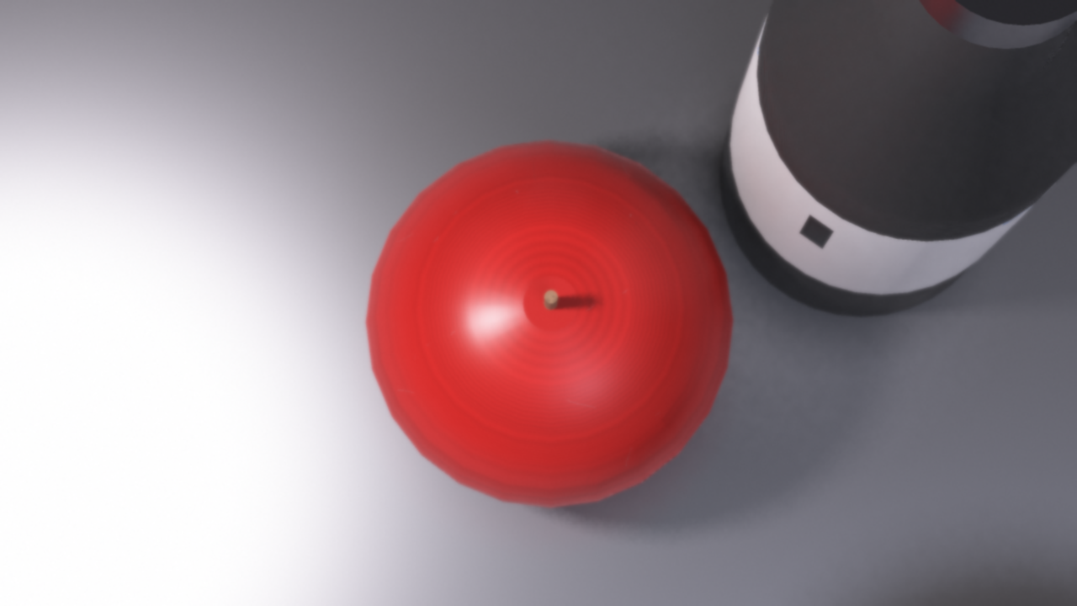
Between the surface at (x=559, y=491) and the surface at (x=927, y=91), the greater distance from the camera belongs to the surface at (x=559, y=491).
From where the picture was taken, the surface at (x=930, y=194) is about 21.9 inches away.
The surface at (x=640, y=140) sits 27.8 inches from the camera.
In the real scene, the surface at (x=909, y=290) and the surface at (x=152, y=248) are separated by 6.4 inches, point to point.
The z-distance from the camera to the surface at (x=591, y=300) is 25.0 inches.
